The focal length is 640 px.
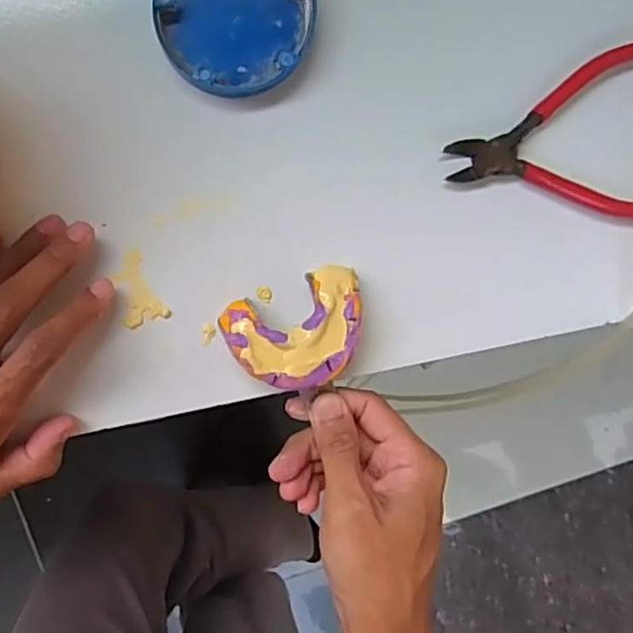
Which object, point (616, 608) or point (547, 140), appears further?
point (616, 608)

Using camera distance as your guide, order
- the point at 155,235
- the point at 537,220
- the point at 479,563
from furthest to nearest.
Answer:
1. the point at 479,563
2. the point at 537,220
3. the point at 155,235

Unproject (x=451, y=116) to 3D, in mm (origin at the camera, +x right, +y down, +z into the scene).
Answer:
(66, -101, 330)

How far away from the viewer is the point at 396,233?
1.112ft

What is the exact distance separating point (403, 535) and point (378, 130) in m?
0.197

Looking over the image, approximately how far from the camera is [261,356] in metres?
0.315

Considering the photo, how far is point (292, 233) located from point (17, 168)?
0.143m

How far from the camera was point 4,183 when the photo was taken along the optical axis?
0.302 metres

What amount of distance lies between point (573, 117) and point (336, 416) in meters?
0.195

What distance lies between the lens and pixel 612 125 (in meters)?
0.350

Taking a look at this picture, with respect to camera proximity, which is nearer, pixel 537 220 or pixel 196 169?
pixel 196 169

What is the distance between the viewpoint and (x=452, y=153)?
0.334m

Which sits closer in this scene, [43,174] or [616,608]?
[43,174]

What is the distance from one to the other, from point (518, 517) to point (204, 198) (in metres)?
1.118

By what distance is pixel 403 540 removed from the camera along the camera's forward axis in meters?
0.313

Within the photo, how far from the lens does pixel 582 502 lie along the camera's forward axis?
4.181 feet

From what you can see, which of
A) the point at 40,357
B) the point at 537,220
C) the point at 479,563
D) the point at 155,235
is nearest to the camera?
the point at 40,357

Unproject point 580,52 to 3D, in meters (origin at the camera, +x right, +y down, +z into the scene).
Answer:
(0.131, -0.134, 0.339)

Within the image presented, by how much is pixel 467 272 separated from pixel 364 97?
0.346 ft

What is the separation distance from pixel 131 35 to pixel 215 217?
0.325 feet

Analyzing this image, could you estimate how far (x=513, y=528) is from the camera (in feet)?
4.154

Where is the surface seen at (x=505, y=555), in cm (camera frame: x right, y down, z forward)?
(34.6, 44.3, 127.1)

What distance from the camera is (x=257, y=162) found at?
325mm
